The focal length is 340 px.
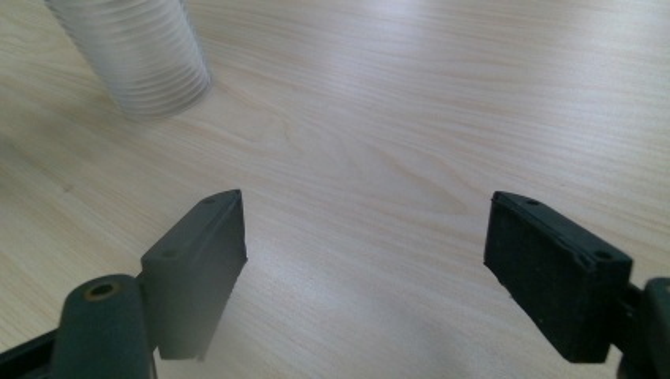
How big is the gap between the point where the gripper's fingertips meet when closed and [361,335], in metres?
0.06

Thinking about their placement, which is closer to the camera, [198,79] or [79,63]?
[198,79]

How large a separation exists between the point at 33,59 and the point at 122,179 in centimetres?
20.6

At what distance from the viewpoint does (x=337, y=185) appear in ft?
0.60

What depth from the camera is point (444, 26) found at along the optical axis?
28.1cm

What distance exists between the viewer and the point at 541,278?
0.248ft

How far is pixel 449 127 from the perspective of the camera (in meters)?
0.21

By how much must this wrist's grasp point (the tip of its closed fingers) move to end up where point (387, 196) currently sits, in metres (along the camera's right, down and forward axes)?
(0.019, -0.003, 0.065)

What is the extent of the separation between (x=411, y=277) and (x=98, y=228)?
0.530ft

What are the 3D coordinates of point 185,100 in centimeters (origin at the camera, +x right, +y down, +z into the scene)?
(-10.2, -6.1, 23.4)

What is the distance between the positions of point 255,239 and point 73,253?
0.09m

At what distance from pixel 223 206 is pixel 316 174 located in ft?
0.35

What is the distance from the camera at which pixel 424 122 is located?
0.21 meters

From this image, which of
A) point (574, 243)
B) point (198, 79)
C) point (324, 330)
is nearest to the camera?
point (574, 243)

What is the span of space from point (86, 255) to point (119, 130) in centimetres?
9.7

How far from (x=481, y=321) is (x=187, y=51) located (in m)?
0.23

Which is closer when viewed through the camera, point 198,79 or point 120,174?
point 120,174

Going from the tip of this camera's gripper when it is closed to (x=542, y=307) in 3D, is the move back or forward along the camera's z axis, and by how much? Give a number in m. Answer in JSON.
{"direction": "back", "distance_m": 0.036}

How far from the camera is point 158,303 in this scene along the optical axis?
66 millimetres

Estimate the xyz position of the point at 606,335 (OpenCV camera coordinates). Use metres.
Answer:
(0.053, 0.028, 0.066)

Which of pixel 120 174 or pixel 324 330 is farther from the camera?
pixel 120 174

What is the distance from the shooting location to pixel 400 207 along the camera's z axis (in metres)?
0.17

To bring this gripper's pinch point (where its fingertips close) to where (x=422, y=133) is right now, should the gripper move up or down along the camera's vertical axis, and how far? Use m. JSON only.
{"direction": "up", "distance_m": 0.040}

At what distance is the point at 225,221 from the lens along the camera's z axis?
8.4 centimetres

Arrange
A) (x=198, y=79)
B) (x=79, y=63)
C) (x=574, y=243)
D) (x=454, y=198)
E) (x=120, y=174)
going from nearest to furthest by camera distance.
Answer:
(x=574, y=243)
(x=454, y=198)
(x=120, y=174)
(x=198, y=79)
(x=79, y=63)

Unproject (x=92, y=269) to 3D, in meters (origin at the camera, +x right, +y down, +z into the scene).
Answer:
(-0.117, 0.039, 0.164)

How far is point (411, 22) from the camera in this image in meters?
0.29
